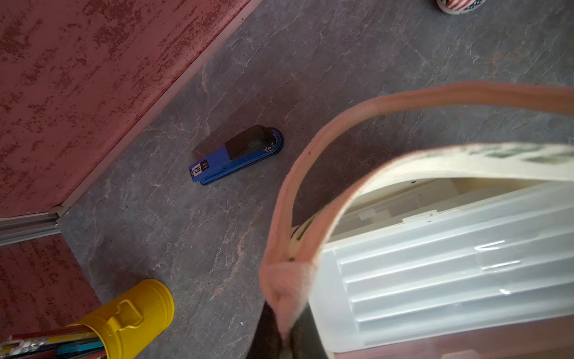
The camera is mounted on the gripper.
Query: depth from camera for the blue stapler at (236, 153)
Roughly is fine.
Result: About 28 cm.
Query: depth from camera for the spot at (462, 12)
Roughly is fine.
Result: About 26 cm.
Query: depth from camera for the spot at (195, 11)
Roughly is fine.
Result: About 30 cm.
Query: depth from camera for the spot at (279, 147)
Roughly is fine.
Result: About 32 cm.
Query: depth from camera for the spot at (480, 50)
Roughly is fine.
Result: About 27 cm.
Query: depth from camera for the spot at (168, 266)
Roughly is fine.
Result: About 37 cm.
